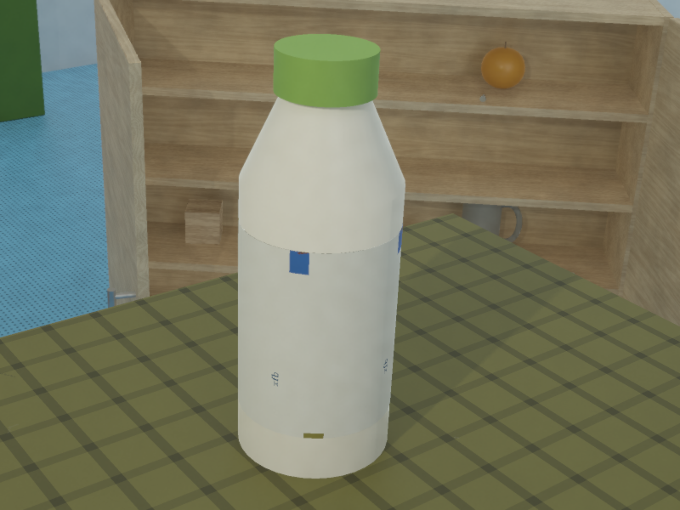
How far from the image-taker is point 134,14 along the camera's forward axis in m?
1.77

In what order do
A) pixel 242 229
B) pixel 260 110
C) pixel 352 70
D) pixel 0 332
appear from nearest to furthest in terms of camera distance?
1. pixel 352 70
2. pixel 242 229
3. pixel 260 110
4. pixel 0 332

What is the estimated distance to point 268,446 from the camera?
0.34m

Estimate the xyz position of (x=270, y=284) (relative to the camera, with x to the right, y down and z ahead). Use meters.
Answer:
(-0.020, 0.009, 0.317)

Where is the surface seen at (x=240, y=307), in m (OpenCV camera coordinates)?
(-0.030, 0.016, 0.334)

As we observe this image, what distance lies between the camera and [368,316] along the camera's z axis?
32.3cm

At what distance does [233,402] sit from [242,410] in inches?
1.23

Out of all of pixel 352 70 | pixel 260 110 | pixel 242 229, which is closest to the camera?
pixel 352 70

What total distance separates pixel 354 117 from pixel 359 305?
0.180 feet

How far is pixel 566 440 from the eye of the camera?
36.6 cm

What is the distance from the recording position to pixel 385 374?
1.117 ft

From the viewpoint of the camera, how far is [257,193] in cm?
31.0

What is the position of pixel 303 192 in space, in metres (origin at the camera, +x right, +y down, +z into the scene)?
(-0.010, -0.017, 0.303)

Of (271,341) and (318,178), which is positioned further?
(271,341)

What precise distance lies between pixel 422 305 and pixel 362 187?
0.15m

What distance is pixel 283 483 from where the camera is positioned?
33.8cm

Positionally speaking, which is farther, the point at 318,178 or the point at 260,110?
the point at 260,110

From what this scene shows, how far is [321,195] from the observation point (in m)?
0.30

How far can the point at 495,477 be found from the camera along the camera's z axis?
0.35 m

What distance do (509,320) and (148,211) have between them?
1534 mm

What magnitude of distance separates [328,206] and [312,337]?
0.135ft

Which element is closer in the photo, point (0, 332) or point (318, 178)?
point (318, 178)
